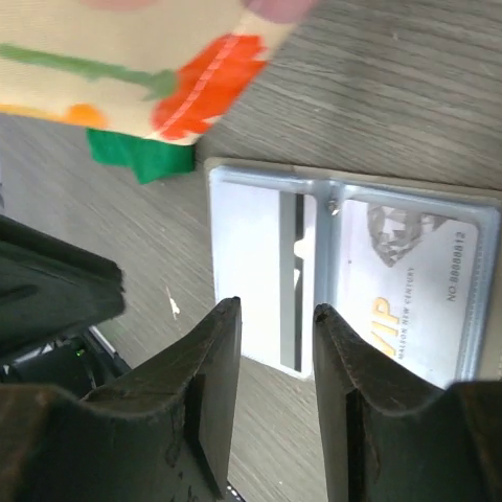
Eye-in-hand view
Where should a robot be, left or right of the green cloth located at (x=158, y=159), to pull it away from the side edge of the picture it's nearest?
right
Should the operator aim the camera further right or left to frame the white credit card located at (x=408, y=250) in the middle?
right
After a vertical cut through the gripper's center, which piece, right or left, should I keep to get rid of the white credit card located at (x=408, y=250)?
left
